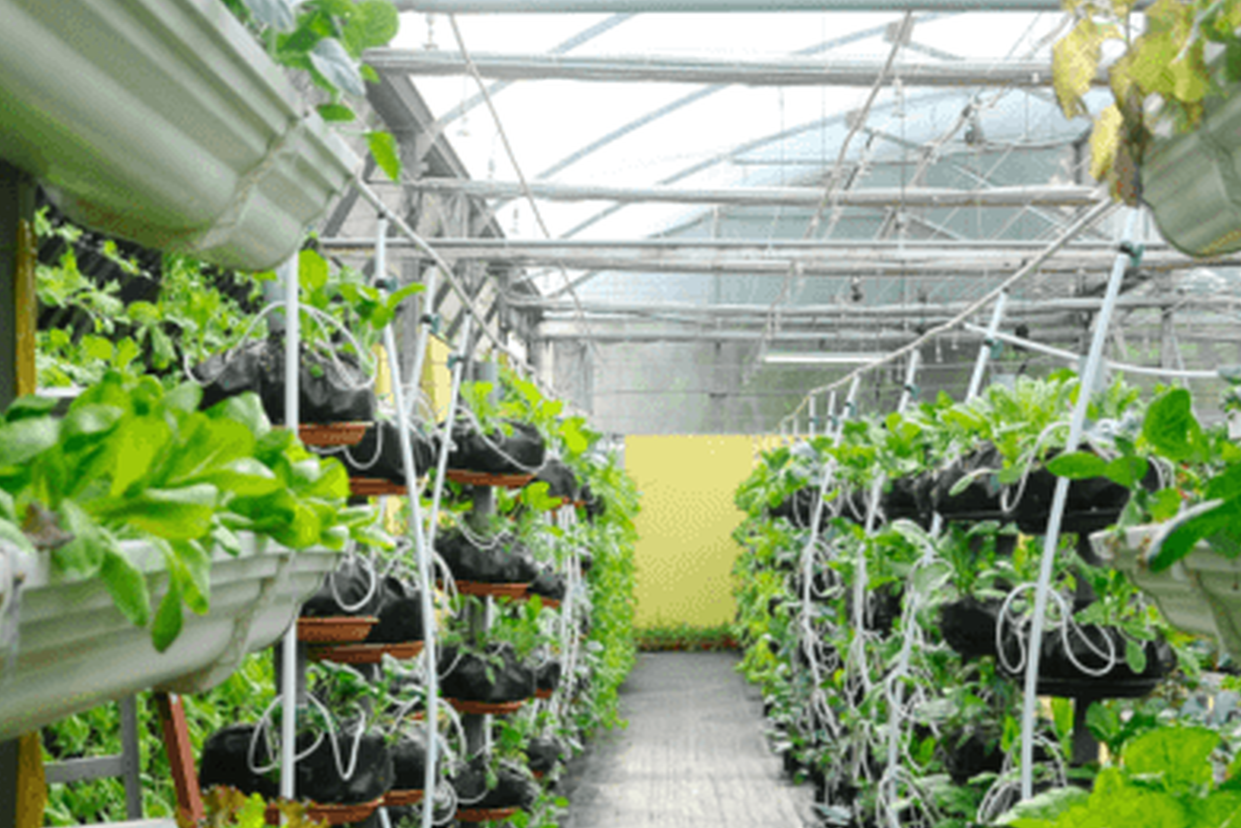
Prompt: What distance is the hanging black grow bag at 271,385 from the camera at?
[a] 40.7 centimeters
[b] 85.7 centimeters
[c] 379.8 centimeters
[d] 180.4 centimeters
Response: [c] 379.8 centimeters

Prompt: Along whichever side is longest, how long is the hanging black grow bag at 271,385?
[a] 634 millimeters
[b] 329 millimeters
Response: [b] 329 millimeters

